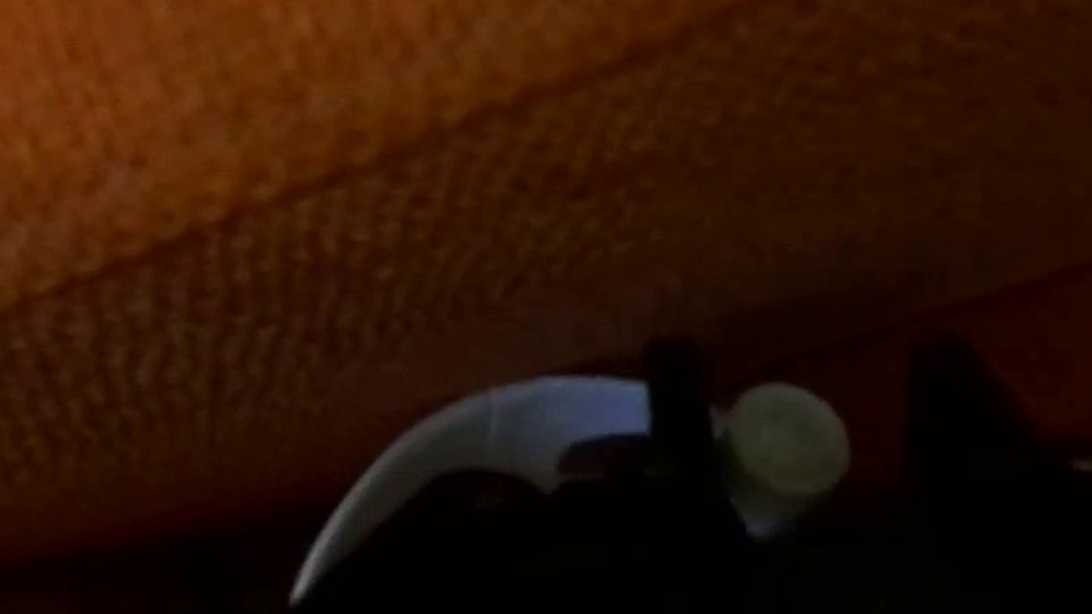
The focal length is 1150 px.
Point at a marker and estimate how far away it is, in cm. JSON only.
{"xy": [786, 440], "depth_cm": 16.3}
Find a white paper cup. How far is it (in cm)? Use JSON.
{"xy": [517, 420], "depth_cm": 17.3}
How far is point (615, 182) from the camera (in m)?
0.10
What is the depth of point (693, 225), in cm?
12.0
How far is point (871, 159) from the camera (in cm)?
11.7
